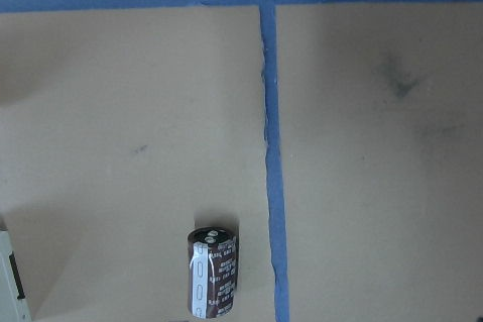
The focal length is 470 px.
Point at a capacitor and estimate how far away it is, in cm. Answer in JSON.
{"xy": [213, 246], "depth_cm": 28.4}
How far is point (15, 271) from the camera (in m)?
0.33
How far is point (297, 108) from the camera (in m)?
0.29
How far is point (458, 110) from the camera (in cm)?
27.9
